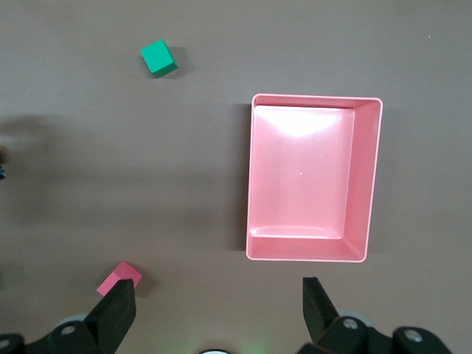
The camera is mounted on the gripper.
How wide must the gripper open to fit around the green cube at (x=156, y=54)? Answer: 49 millimetres
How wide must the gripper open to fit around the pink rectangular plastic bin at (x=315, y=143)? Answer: 252 millimetres
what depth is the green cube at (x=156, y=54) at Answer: 548 millimetres
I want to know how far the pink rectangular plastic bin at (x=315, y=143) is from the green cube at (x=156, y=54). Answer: 373 millimetres
